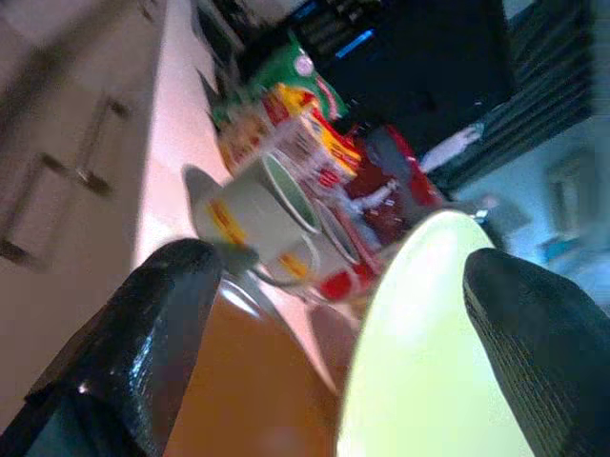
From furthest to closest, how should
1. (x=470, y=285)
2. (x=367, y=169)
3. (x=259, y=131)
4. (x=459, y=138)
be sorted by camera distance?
(x=459, y=138)
(x=367, y=169)
(x=259, y=131)
(x=470, y=285)

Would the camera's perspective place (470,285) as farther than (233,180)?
No

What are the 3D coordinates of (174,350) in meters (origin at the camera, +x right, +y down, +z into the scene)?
(-0.025, 0.023, 0.072)

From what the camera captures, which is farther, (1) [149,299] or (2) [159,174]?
(2) [159,174]

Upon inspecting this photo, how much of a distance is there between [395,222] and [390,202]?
4.2cm

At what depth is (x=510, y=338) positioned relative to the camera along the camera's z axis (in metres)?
0.08

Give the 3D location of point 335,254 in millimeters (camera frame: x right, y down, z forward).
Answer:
(30, 24, 395)

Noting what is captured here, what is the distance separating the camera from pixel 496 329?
8.3cm

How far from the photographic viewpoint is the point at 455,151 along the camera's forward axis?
0.73 metres

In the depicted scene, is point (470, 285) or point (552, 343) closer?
point (552, 343)

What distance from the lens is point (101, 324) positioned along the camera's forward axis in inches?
2.43

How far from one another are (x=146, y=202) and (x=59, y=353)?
240 mm

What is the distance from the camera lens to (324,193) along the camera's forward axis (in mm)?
542

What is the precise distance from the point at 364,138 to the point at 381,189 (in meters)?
0.11

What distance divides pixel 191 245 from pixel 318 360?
309 mm

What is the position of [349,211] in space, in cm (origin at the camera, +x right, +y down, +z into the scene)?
(6.4, -2.9, 58.0)

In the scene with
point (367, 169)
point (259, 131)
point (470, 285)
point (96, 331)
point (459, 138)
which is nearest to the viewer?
point (96, 331)

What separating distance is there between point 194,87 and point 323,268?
1.126ft

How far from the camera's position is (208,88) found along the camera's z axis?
0.62 m

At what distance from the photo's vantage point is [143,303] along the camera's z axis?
2.59 inches

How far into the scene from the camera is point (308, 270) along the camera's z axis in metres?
0.40

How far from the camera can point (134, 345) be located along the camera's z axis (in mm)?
61
